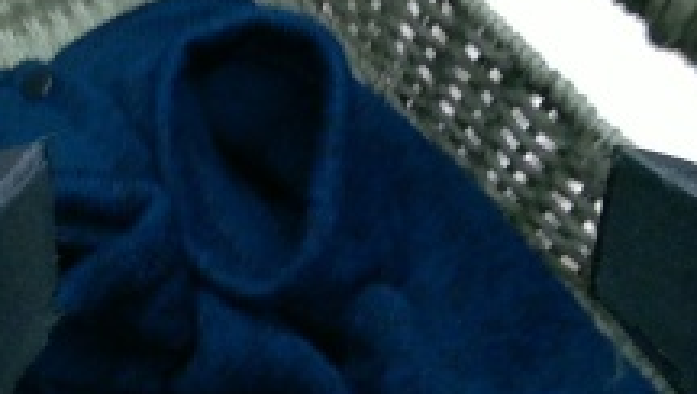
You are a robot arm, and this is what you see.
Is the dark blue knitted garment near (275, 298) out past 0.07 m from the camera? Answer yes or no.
Yes

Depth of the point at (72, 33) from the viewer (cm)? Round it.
About 25 cm

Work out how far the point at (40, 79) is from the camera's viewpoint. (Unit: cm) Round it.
About 20 cm

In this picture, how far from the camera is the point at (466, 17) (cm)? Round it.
About 19 cm

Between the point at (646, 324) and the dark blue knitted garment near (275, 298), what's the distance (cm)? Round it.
About 10 cm

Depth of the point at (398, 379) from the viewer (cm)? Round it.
About 17 cm

